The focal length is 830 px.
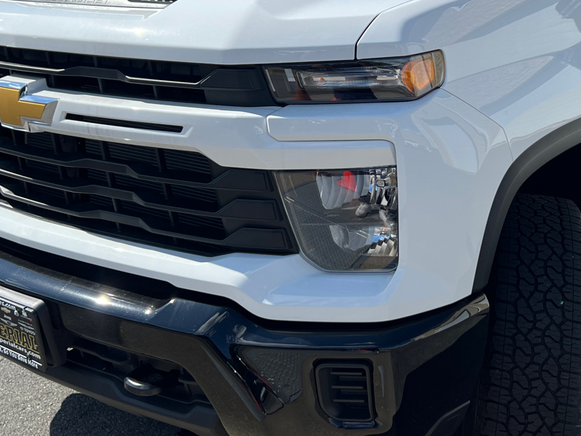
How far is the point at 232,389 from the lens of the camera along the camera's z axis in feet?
5.91

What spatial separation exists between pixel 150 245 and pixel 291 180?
1.39 ft

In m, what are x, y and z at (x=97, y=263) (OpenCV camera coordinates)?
(-0.45, 0.10, 1.98)

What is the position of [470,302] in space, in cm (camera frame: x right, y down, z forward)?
(40, 19, 184)

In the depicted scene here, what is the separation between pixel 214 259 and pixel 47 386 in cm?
149

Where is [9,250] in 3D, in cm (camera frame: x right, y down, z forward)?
(-73, 8, 224)

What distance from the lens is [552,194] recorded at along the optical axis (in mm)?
2474

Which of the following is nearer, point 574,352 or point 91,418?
point 574,352

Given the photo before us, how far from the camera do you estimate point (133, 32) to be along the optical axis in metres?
1.80

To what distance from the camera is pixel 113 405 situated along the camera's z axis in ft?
6.74

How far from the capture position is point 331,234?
1.73 m

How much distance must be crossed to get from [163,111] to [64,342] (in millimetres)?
656

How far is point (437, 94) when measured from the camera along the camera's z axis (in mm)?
1699

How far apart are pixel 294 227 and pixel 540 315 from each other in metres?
0.70

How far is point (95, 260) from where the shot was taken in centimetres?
198

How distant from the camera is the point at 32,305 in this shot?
2.02 m

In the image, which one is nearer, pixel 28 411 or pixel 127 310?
pixel 127 310

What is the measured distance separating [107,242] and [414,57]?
2.79 feet

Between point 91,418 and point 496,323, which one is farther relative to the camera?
point 91,418

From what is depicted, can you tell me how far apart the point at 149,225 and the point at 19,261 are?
0.44m

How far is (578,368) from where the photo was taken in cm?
204
